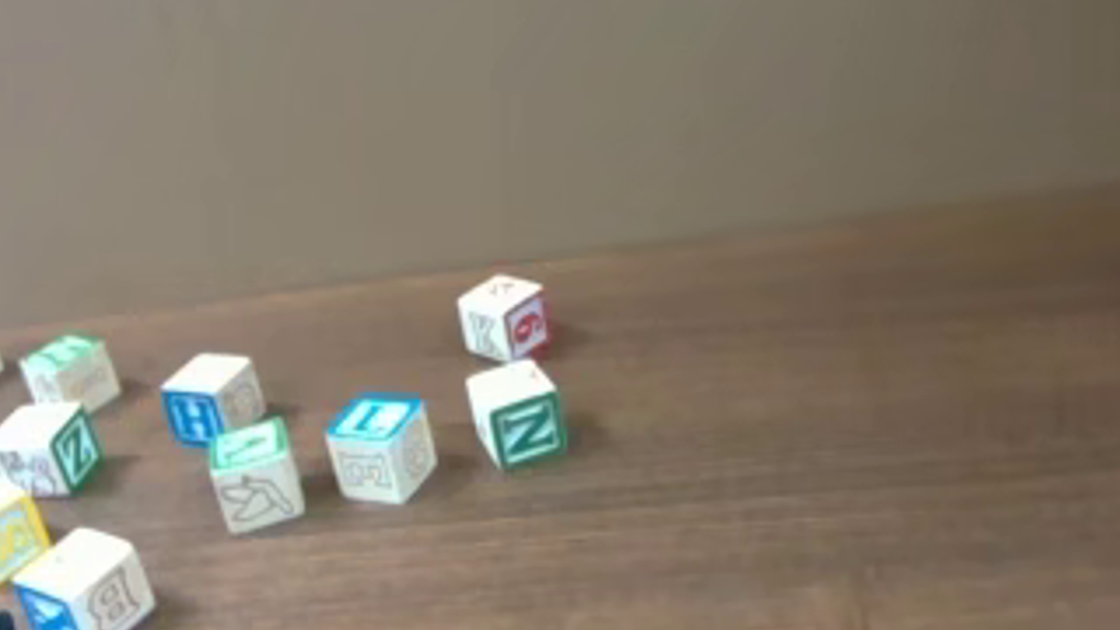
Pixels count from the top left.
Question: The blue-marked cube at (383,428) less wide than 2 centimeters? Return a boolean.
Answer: false

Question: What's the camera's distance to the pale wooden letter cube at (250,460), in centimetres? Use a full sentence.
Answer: The pale wooden letter cube at (250,460) has a depth from the camera of 43.9 centimeters.

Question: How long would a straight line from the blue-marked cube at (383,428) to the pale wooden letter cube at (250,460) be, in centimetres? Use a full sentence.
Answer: The 3D distance between the blue-marked cube at (383,428) and the pale wooden letter cube at (250,460) comes to 5.3 centimeters.

